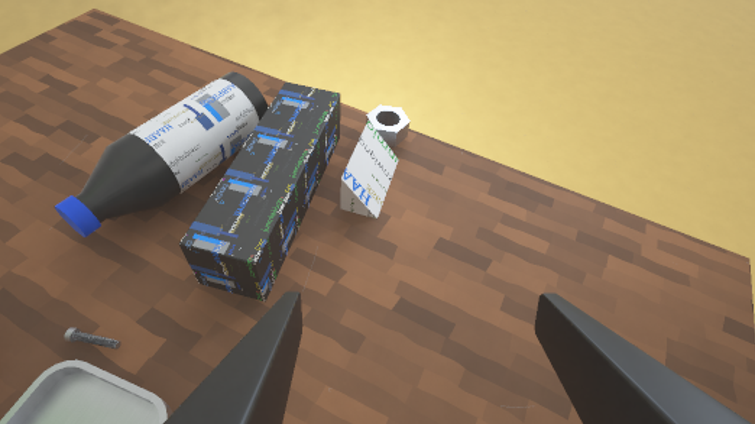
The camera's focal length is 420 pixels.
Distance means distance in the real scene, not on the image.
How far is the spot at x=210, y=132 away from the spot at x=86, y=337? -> Around 7.0 inches
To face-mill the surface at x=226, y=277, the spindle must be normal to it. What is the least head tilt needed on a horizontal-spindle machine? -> Around 0 degrees
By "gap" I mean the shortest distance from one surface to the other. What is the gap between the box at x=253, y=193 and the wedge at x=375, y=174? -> Around 1.1 inches
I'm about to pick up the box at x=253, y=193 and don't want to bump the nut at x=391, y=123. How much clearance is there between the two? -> Around 1.2 inches
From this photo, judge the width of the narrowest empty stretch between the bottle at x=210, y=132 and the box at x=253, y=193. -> Around 0.3 inches
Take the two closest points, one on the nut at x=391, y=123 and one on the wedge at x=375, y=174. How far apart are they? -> Around 0.5 inches
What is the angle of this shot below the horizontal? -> Around 51 degrees
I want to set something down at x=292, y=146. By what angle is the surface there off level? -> Around 0 degrees
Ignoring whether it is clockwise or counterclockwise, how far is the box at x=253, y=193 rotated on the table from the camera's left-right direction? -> Around 76 degrees
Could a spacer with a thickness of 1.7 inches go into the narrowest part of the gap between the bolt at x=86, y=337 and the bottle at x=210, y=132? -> Yes
